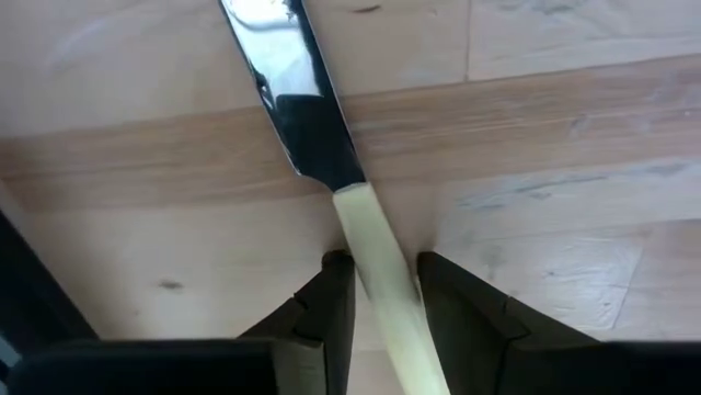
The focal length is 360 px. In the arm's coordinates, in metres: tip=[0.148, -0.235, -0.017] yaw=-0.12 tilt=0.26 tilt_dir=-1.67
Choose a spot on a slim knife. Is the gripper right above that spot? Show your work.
Slim knife: at (330, 155)
Spot straight below the gripper: (386, 262)
Error right in the image ~ -0.015 m
Error up in the image ~ 0.041 m
Image right, in the arm's axes = (cos(yaw), sin(yaw)) = (cos(-0.12), sin(-0.12)) = (0.993, -0.120)
Image up, in the arm's axes = (-sin(yaw), cos(yaw)) = (0.120, 0.993)
Move = error right * image right + error up * image up = -0.015 * (0.993, -0.120) + 0.041 * (0.120, 0.993) = (-0.010, 0.043) m
Goal = tip + move = (0.148, -0.235) + (-0.010, 0.043) = (0.138, -0.192) m
Distance to move = sqrt((-0.010)**2 + 0.043**2) = 0.044 m
Lined up (within 0.02 m)? 0.044 >= 0.02, so no
